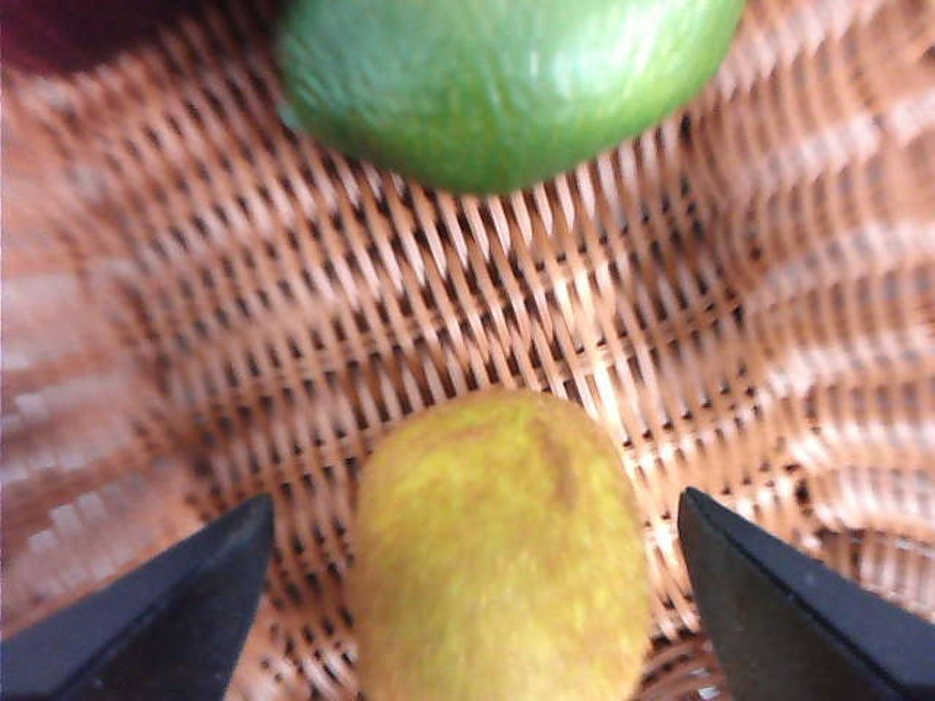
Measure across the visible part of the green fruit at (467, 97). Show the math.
Actual size ≈ 7.1 cm
Endpoints: (282, 97), (691, 97)
Apparent size = 691 − 282 = 409 px
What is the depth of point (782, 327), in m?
0.145
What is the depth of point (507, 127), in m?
0.107
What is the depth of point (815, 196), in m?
0.126
